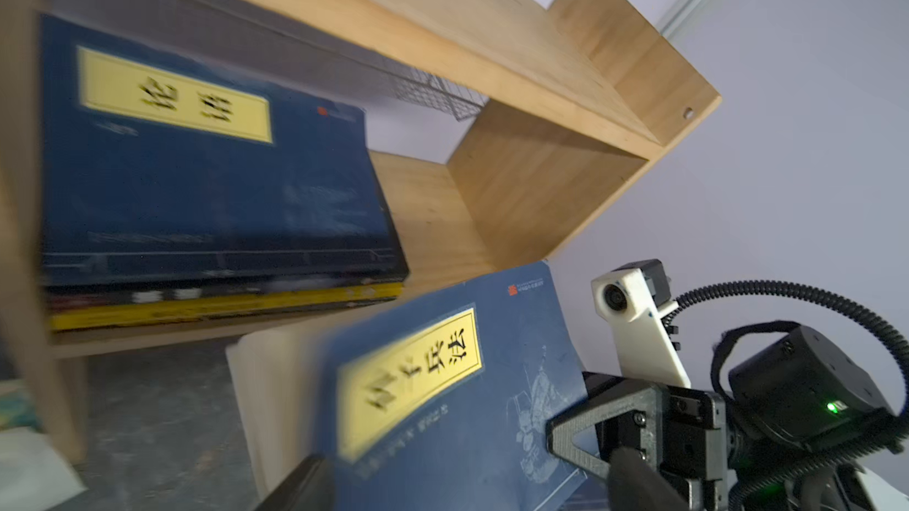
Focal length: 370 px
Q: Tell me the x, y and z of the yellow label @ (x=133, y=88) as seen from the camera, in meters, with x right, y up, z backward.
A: -0.186, 0.092, -0.208
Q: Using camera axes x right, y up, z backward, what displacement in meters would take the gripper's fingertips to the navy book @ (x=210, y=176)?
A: -0.152, 0.100, -0.129
